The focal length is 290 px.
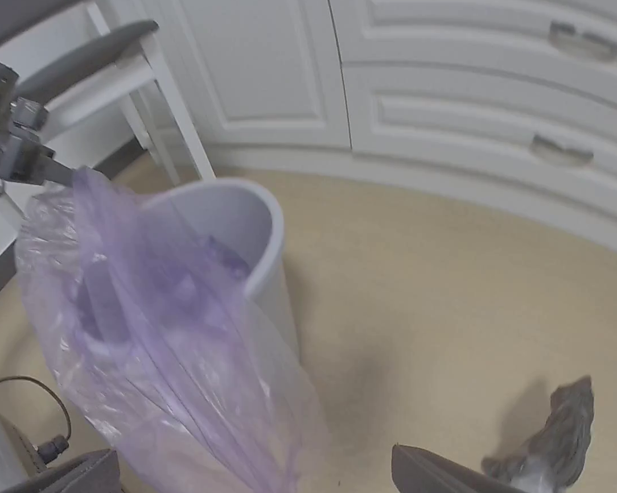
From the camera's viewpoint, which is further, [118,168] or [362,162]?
[118,168]

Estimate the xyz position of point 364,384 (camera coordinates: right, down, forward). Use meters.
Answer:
(0.080, 0.179, 0.368)

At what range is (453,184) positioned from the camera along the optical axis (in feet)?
1.974

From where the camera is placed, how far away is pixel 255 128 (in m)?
0.730

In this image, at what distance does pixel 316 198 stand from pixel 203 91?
406mm

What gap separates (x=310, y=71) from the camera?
0.571m

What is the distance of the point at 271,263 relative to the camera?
215 mm

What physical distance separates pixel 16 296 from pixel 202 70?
889 millimetres

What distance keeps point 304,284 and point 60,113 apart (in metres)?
0.482

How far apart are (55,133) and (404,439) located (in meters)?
0.651

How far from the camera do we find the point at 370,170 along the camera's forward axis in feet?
2.231

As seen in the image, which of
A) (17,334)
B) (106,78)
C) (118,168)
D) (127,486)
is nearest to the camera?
(127,486)

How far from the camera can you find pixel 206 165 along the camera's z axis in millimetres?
550

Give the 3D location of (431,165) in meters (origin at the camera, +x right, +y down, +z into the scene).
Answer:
(0.250, -0.168, 0.598)

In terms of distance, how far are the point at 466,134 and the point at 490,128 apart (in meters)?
0.044

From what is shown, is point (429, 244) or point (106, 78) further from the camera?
point (429, 244)

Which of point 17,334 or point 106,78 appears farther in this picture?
point 17,334

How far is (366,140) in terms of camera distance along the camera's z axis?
62.6 cm

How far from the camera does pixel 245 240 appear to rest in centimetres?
36.0

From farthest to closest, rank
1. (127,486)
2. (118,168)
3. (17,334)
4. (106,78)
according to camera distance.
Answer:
1. (118,168)
2. (17,334)
3. (106,78)
4. (127,486)

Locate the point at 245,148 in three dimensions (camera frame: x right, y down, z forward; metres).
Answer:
(-0.165, -0.274, 0.803)

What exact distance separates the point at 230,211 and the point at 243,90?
46.8 centimetres

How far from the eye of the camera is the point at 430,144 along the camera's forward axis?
0.565m
